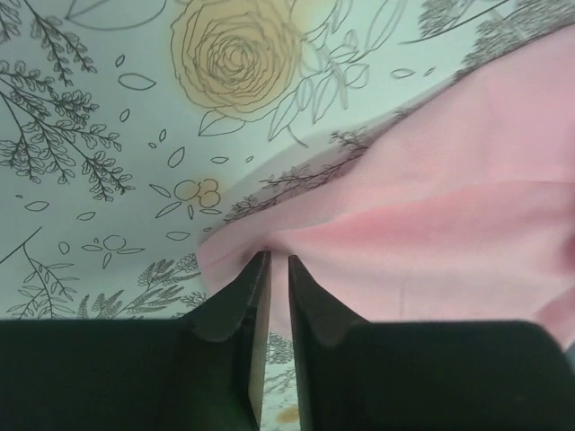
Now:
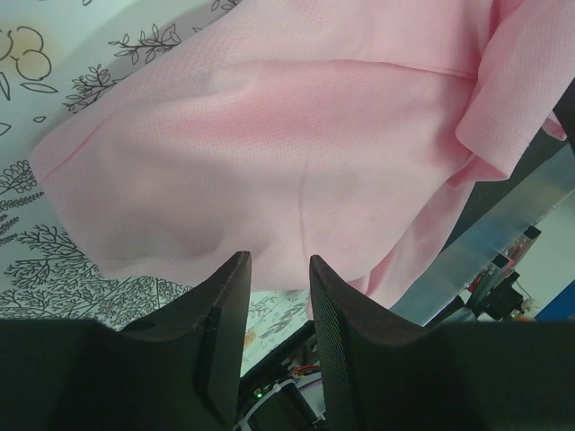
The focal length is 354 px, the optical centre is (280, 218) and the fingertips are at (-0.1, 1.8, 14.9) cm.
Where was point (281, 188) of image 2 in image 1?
[385, 281]
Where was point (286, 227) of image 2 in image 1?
[386, 311]
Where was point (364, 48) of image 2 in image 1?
[479, 175]
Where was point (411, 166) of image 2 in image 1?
[527, 273]
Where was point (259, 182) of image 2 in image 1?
[365, 276]
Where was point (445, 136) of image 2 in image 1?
[571, 246]
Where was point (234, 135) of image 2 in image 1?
[348, 240]
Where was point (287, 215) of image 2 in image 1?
[388, 303]
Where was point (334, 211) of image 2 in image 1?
[436, 304]
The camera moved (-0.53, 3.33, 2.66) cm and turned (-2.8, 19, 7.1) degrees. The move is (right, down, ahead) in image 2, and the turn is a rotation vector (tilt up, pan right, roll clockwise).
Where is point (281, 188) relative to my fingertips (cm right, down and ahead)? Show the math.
Match in image 1: (385, 281)
Lens distortion: small
With the camera's turn undone = (385, 281) rotated by (2.8, -19, -7.1) degrees = (270, 255)
Shift in y = 255 - 188 = 67 px
Pixels from centre = 255 - 218 = 37 px
Depth = (focal length * move down - pixels from centre * move ahead) / shift = (354 * 3.33 - 37 * 2.66) / 67 = (1178.82 - 98.42) / 67 = 1080.4 / 67 = 16.1 cm
Right of the camera = (x - centre x) * depth / focal length = (281 - 280) * 16.1 / 354 = 0.0 cm
Down from the camera = (y - centre y) * depth / focal length = (188 - 218) * 16.1 / 354 = -1.4 cm
Offset = (right, down, depth) - fingertips = (0.0, -1.4, 16.1) - (-0.1, 1.8, 14.9) = (0.1, -3.2, 1.2) cm
If I closed now, would that point be between the fingertips? no
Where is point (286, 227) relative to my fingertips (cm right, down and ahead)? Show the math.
Match in image 1: (386, 311)
Lens distortion: small
With the camera's turn undone = (386, 311) rotated by (2.8, -19, -7.1) degrees = (274, 283)
Shift in y = 283 - 227 = 56 px
Pixels from centre = 283 - 218 = 65 px
Depth = (focal length * move down - pixels from centre * move ahead) / shift = (354 * 3.33 - 65 * 2.66) / 56 = (1178.82 - 172.9) / 56 = 1005.92 / 56 = 18.0 cm
Right of the camera = (x - centre x) * depth / focal length = (286 - 280) * 18.0 / 354 = 0.3 cm
Down from the camera = (y - centre y) * depth / focal length = (227 - 218) * 18.0 / 354 = 0.5 cm
Offset = (right, down, depth) - fingertips = (0.3, 0.5, 18.0) - (-0.1, 1.8, 14.9) = (0.4, -1.3, 3.1) cm
If I closed now, would that point be between the fingertips? no
